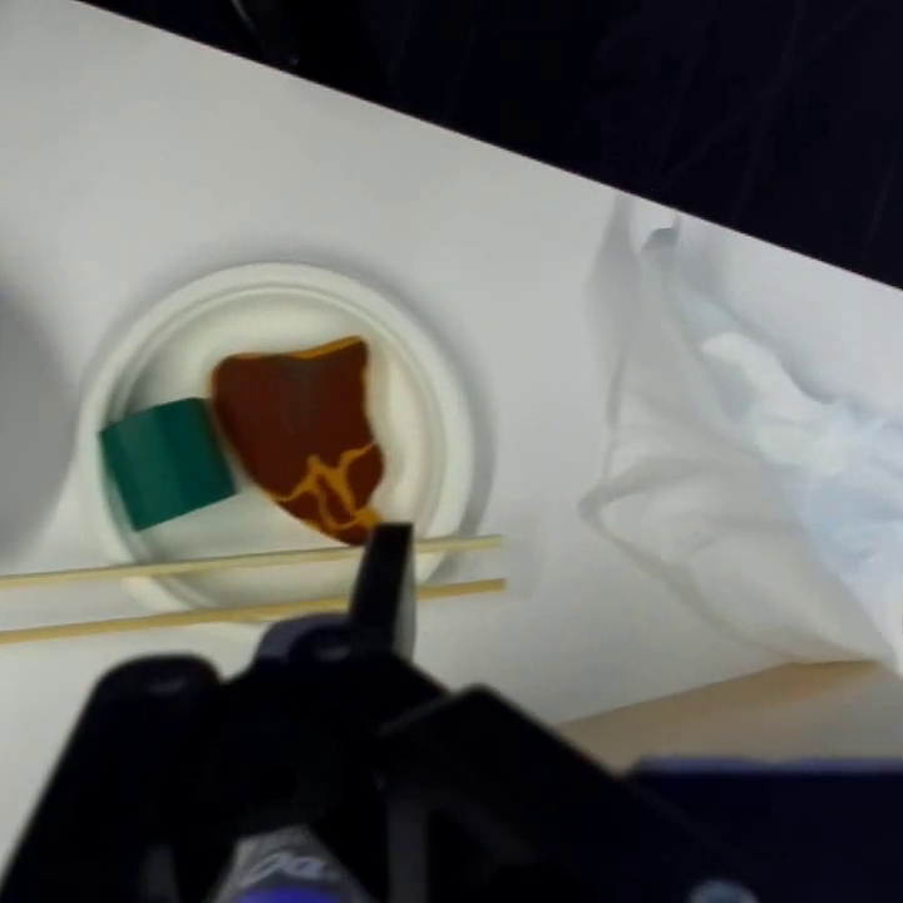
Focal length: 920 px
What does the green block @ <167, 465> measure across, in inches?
roughly 1.7 inches
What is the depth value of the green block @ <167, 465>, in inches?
13.3 inches, roughly.
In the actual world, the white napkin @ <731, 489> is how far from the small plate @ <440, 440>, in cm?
Roughly 11.7 centimetres.
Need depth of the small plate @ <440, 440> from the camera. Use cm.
Roughly 35.7 centimetres.
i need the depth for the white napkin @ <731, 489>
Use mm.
That's 365 millimetres.
